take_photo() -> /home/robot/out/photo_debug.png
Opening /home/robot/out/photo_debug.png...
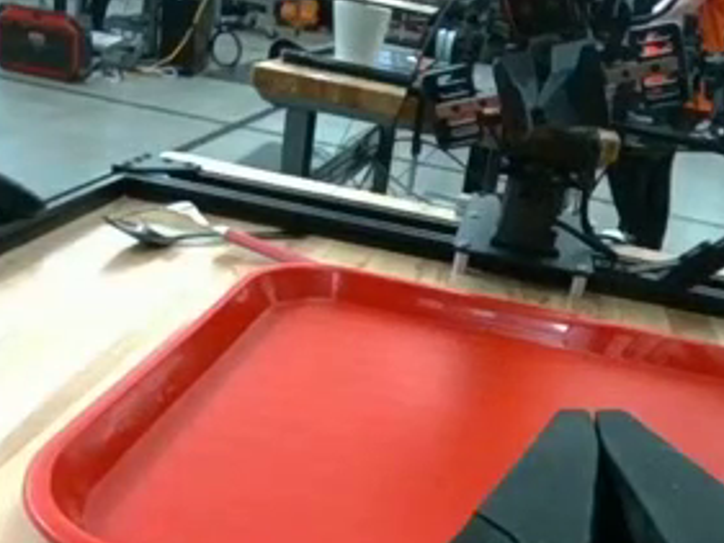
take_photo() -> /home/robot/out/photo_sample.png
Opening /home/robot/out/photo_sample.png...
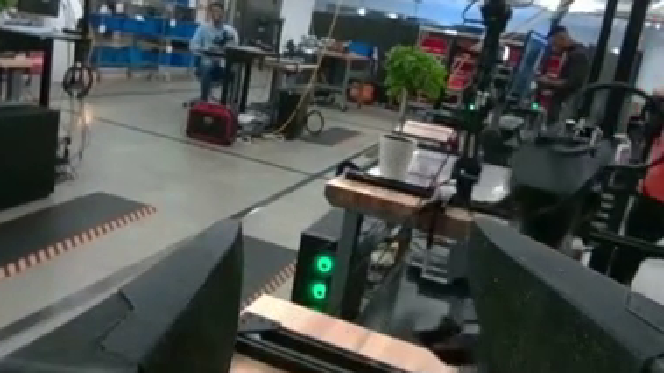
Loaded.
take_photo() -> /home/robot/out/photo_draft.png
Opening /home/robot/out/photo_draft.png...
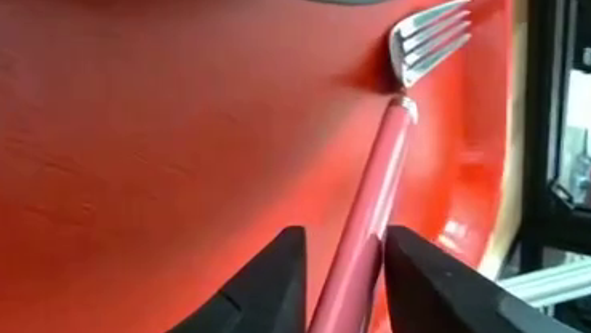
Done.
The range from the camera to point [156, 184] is 11.4 cm.
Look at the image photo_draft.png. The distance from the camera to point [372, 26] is 18.1 cm.
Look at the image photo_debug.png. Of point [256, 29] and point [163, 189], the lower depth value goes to point [163, 189].
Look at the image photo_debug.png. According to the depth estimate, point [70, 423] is 40.7 cm from the camera.
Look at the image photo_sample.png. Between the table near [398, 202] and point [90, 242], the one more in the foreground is the table near [398, 202].
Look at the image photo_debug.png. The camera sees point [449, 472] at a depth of 43.4 cm.
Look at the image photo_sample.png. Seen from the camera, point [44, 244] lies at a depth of 299.8 cm.
